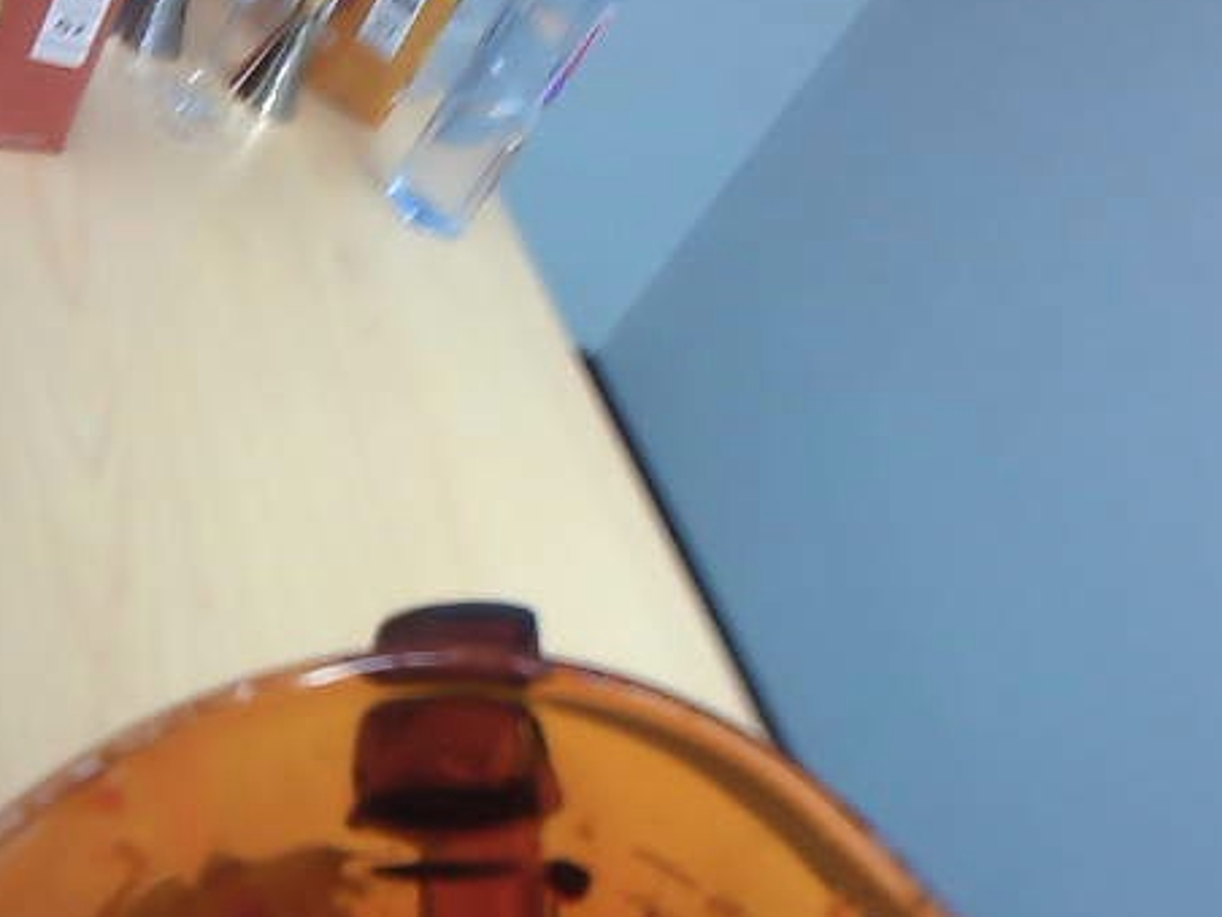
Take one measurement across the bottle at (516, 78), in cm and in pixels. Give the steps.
Physical size ≈ 5.9 cm
Endpoints: (476, 51), (550, 101)
Apparent size = √((550 - 476)² + (101 - 51)²) = 89 px
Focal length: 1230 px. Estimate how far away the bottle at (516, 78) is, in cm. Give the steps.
Depth = focal length × physical size / apparent size = 1230 × 5.9 / 89 = 81.5 cm
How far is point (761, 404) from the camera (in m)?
2.289
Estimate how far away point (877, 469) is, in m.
2.031
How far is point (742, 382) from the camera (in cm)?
234.3
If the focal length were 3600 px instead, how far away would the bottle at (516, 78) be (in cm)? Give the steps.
Depth = focal length × physical size / apparent size = 3600 × 5.9 / 89 = 238.7 cm
